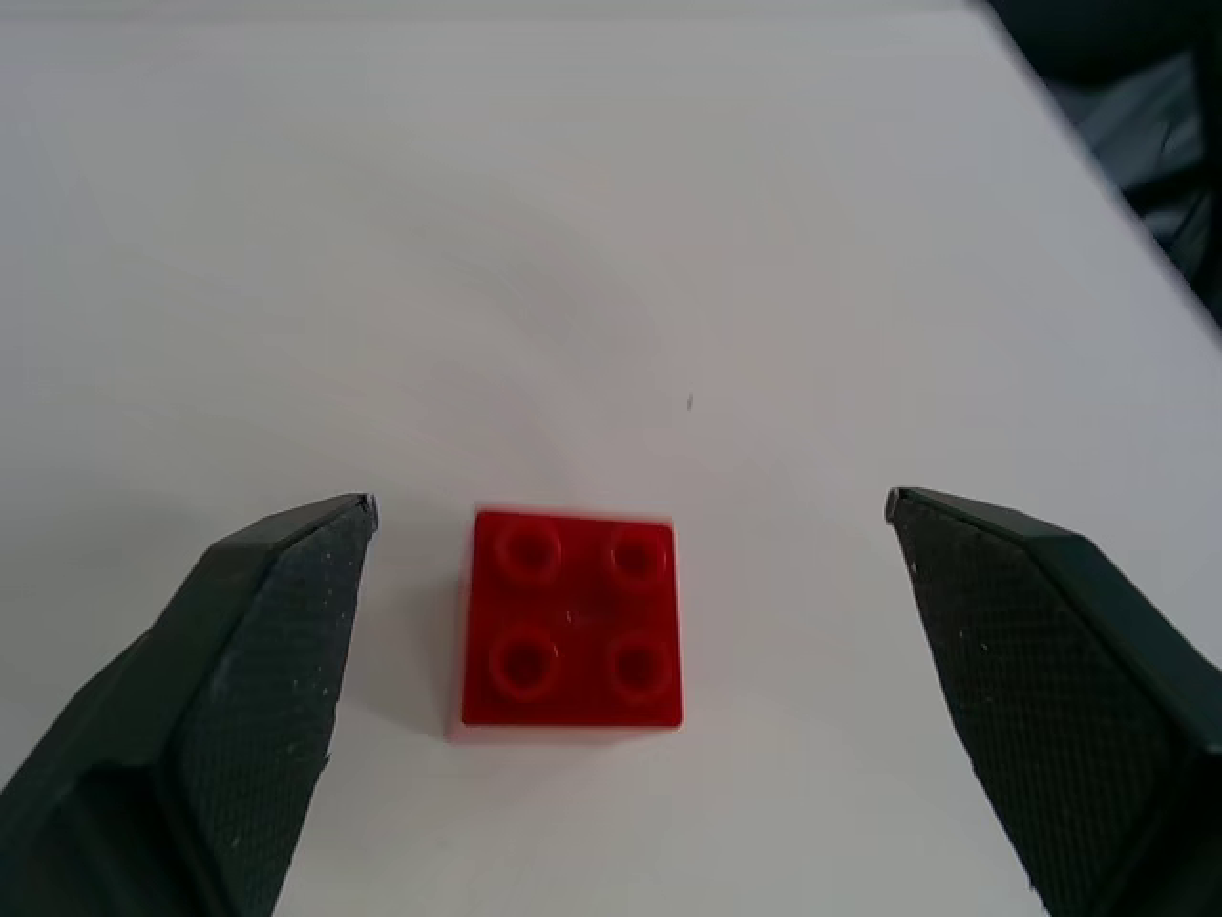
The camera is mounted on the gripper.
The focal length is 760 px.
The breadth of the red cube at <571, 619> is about 3.2 cm.
